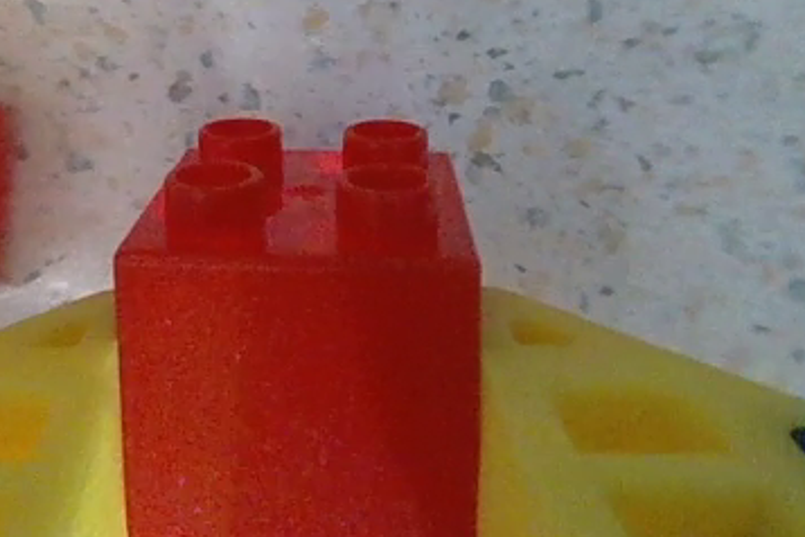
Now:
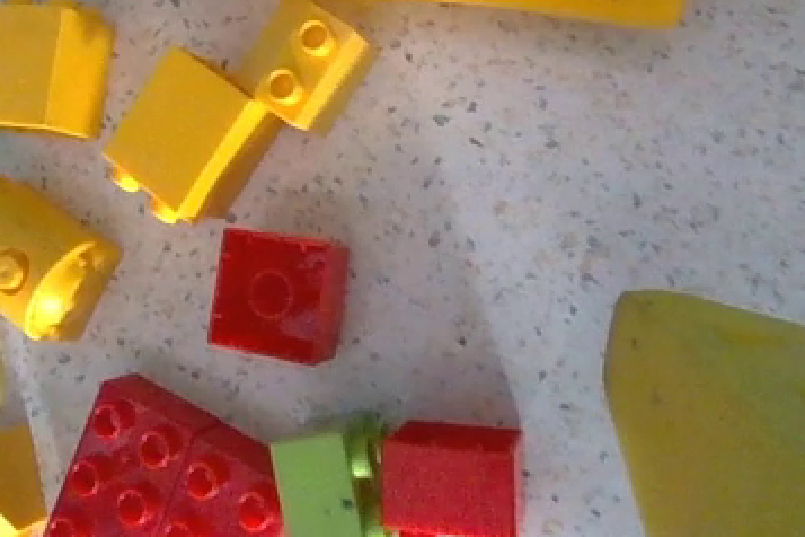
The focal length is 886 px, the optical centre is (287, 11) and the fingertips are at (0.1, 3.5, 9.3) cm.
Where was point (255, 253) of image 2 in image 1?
out of view
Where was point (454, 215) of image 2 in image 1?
[220, 38]
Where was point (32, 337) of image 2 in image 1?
out of view
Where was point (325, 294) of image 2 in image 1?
out of view
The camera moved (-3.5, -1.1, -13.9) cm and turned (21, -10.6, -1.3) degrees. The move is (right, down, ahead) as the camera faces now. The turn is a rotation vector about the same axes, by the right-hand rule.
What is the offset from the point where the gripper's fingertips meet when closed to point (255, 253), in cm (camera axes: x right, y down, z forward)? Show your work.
Same point in image 1: out of view, so can't triangulate
Depth ≈ 24.3 cm
Right of the camera = (x - centre x) * depth / focal length = (255 - 287) * 24.3 / 886 = -0.9 cm
Down from the camera = (y - centre y) * depth / focal length = (253 - 11) * 24.3 / 886 = 6.6 cm
Offset = (right, down, depth) - fingertips = (-0.9, 6.6, 24.3) - (0.1, 3.5, 9.3) = (-1.0, 3.1, 15.0) cm
Between the fingers? no
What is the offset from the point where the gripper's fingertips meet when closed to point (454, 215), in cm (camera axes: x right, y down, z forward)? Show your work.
Same point in image 1: (220, 38)
Lens distortion: small
With the camera's turn undone = (220, 38) rotated by (-21, 10.6, 1.3) degrees = (383, 384)
Parallax in y = 384 - 215 = 169 px
Pixels from centre = 384 - 11 = 373 px
Depth = (focal length * move down - pixels from centre * move ahead) / parallax = (886 * (-1.1) - 373 * (-13.9)) / 169 = (-974.6 - (-5184.7)) / 169 = 4210.1 / 169 = 24.9 cm
Right of the camera = (x - centre x) * depth / focal length = (454 - 287) * 24.9 / 886 = 4.7 cm
Down from the camera = (y - centre y) * depth / focal length = (215 - 11) * 24.9 / 886 = 5.7 cm
Offset = (right, down, depth) - fingertips = (4.7, 5.7, 24.9) - (0.1, 3.5, 9.3) = (4.6, 2.2, 15.6) cm
Between the fingers? no
